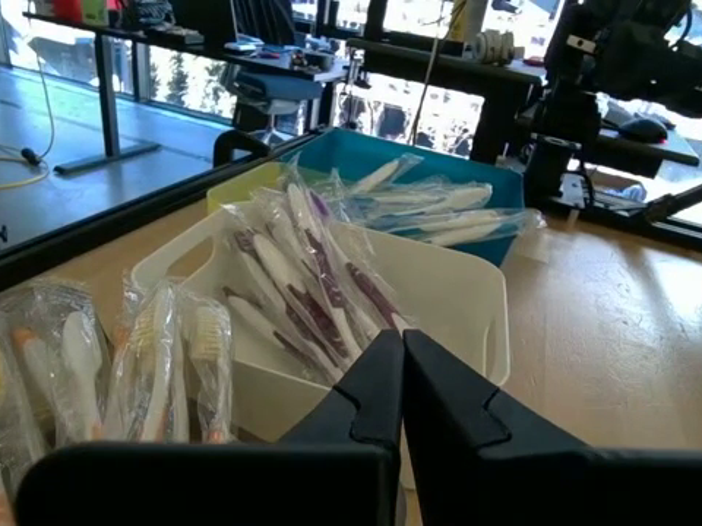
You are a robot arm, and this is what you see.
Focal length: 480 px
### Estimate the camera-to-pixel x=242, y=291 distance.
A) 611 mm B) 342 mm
B

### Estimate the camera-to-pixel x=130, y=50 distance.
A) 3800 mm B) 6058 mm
A

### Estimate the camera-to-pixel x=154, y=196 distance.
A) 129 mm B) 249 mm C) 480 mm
C

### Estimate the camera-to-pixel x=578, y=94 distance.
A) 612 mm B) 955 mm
A

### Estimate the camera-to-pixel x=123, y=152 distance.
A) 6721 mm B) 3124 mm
B

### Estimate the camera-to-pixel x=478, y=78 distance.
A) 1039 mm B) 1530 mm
A

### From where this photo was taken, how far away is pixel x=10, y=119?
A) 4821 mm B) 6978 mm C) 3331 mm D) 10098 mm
C

